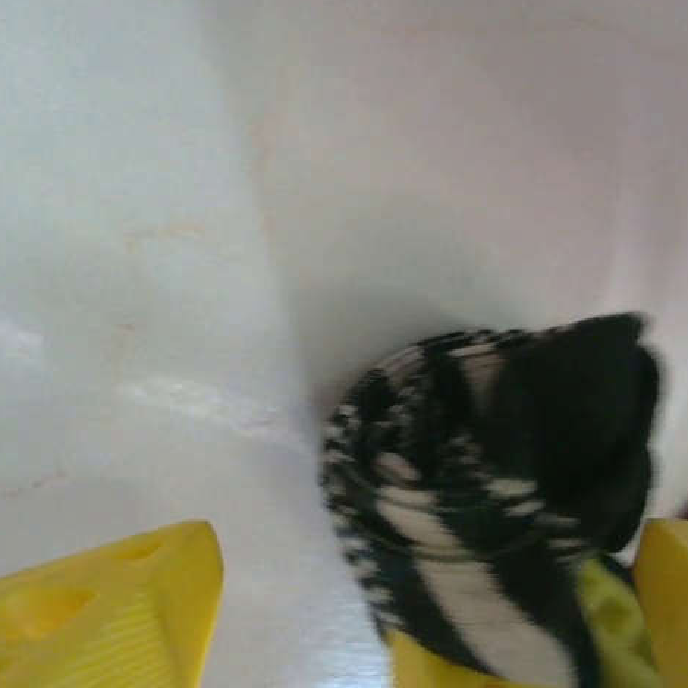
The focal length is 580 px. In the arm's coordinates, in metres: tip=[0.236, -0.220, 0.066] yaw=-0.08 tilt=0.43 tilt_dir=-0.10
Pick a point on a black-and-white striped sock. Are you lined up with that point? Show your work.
Black-and-white striped sock: at (476, 498)
Spot straight below the gripper: (408, 519)
Error right in the picture ≈ 0.009 m
Error up in the picture ≈ 0.007 m
Picture right, in the arm's axes = (cos(yaw), sin(yaw)) = (cos(-0.08), sin(-0.08)) = (0.997, -0.080)
Picture up, in the arm's axes = (-sin(yaw), cos(yaw)) = (0.080, 0.997)
Move = error right · picture right + error up · picture up = 0.009 · (0.997, -0.080) + 0.007 · (0.080, 0.997) = (0.010, 0.006) m
Target = tip + move = (0.236, -0.220) + (0.010, 0.006) = (0.246, -0.214) m
Distance to move = √(0.010² + 0.006²) = 0.012 m
Lined up (within 0.02 m)? 0.012 < 0.02, so yes
